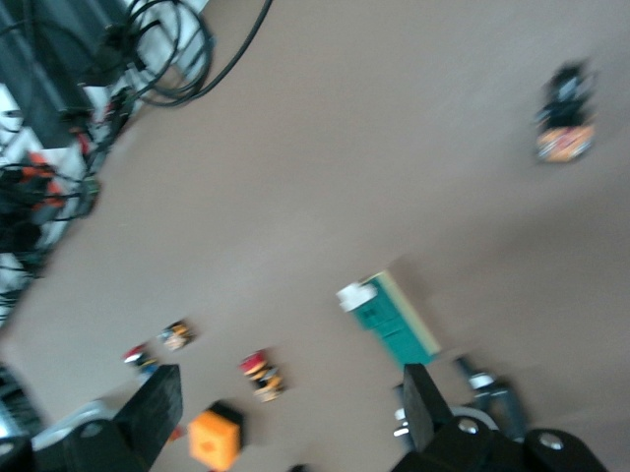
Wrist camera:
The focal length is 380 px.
The distance between the camera and the switch at (x=390, y=317) comes out to 17.1 inches.
Relative to the camera, pixel (x=392, y=62) sits at a depth of 15.6 inches.
Pixel (x=85, y=51) is farther from the camera than pixel (x=431, y=97) by 6.0 inches.
Relative to the camera, pixel (x=278, y=256) sits at a depth of 21.2 inches.
